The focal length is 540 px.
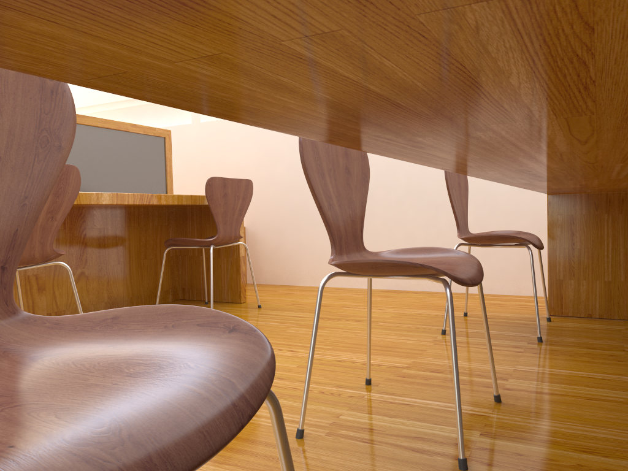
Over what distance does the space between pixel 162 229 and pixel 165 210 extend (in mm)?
111

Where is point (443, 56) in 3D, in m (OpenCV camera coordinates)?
(0.05, -0.07, 0.21)

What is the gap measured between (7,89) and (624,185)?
5.39 ft

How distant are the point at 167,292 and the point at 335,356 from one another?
1.60m

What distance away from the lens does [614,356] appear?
5.90 feet

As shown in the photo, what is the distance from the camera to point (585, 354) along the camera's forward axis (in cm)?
184

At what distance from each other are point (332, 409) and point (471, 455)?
15.3 inches

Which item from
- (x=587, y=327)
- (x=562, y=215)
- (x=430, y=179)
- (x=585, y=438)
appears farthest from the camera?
(x=430, y=179)

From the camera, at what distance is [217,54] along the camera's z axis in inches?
8.0

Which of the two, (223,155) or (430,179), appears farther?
(223,155)

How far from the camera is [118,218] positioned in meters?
2.87

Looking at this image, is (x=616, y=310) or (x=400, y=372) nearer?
(x=400, y=372)

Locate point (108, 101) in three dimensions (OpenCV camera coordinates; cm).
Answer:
(-172, -112, 455)

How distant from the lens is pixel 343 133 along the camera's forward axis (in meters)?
0.41

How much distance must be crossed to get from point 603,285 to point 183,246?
1.99 m

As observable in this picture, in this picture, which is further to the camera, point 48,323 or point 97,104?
point 97,104

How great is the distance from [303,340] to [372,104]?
190cm

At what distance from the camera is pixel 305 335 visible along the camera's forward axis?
2224mm

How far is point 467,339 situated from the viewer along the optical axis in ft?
6.86

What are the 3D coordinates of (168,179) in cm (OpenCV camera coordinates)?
(-87, -34, 325)

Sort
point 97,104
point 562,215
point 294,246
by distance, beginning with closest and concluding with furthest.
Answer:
point 562,215
point 294,246
point 97,104

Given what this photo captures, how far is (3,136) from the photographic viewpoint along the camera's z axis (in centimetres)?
59

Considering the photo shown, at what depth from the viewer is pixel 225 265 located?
311cm
